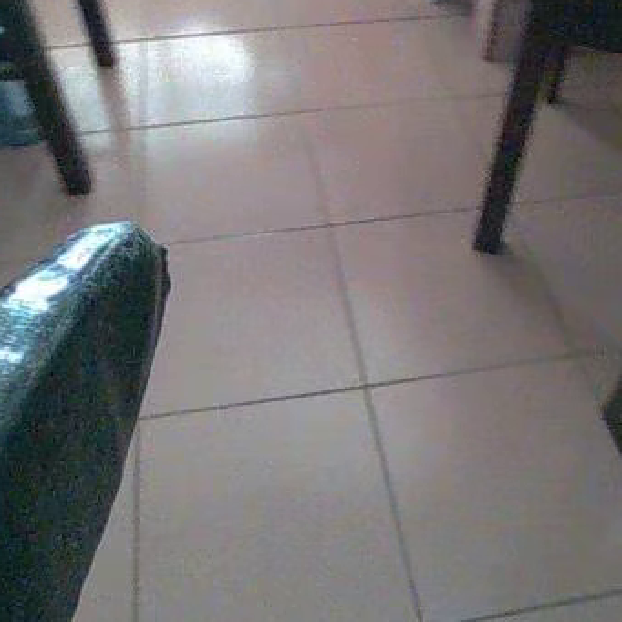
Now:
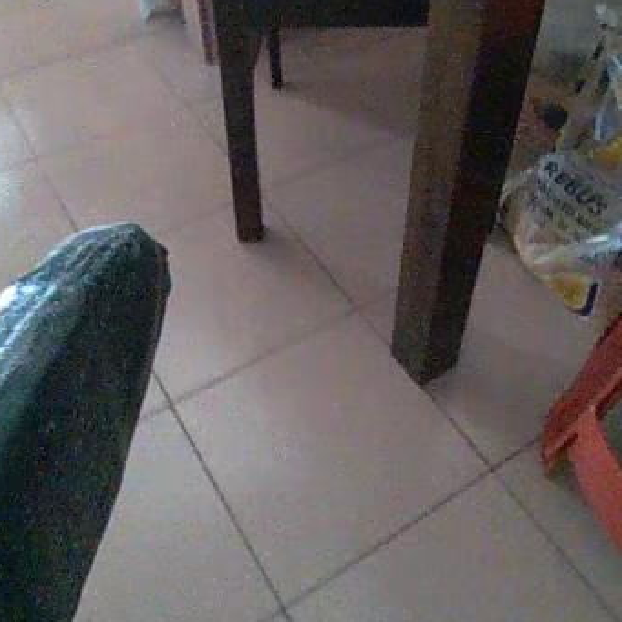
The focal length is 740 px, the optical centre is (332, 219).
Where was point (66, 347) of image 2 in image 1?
on the gripper
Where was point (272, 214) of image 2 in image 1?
[514, 231]
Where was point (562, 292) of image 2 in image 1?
out of view
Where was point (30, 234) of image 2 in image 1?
[277, 182]
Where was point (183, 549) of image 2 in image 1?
[341, 531]
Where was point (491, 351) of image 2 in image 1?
out of view
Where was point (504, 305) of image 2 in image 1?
out of view
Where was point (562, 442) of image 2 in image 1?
out of view
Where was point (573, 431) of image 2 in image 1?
out of view
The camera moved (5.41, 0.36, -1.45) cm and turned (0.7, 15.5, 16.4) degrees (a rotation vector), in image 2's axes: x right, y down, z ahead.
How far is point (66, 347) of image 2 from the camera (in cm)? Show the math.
In image 1: it moves with the camera, so can't triangulate
Depth by eye ≈ 7.2 cm
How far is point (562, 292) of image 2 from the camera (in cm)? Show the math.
In image 1: out of view, so can't triangulate
Depth by eye ≈ 99.2 cm
